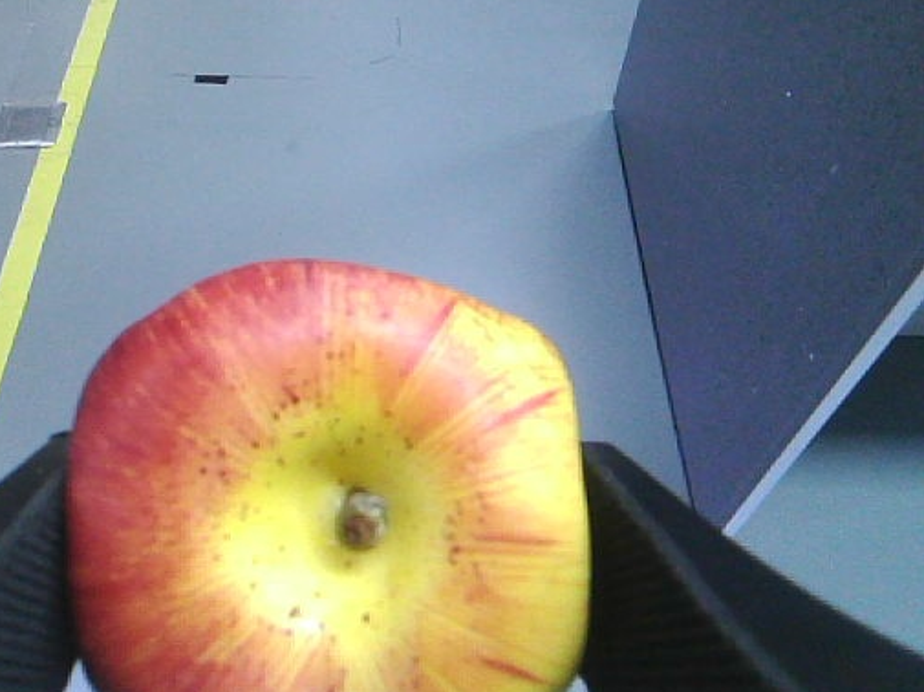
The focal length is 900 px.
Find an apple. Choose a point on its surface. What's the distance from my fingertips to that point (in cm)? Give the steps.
Where the fingertips would meet: at (338, 503), depth ~ 12.0 cm
Apple: at (277, 410), depth ~ 12.1 cm
Forward = object depth - fingertip depth = 12.1 - 12.0 = 0.1 cm
Right of the fingertips ~ -0.8 cm
Down from the fingertips ~ -1.2 cm
Distance = sqrt(forward**2 + right**2 + down**2) = sqrt(0.1**2 + (-0.8)**2 + (-1.2)**2) = 1.4 cm
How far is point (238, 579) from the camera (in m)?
0.104
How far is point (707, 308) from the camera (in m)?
1.093
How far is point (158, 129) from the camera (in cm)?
160.5
